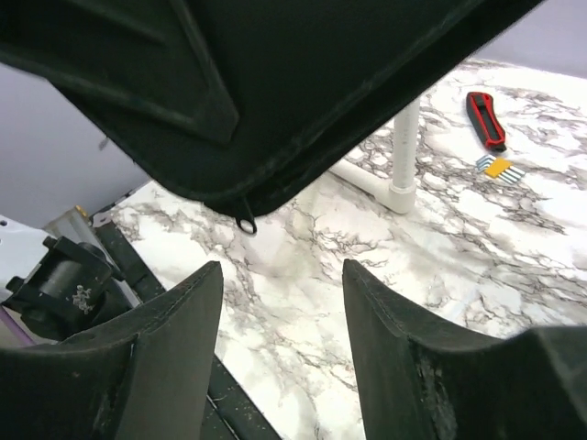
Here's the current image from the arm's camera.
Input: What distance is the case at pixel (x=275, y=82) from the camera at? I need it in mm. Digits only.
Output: 124
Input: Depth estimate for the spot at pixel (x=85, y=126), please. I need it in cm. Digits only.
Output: 57.9
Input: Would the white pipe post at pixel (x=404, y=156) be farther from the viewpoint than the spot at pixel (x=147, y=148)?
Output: Yes
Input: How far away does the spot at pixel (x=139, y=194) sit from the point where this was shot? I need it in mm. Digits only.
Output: 622
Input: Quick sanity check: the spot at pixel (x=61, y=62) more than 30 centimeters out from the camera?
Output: No
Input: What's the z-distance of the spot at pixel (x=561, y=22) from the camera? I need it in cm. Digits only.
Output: 57.8
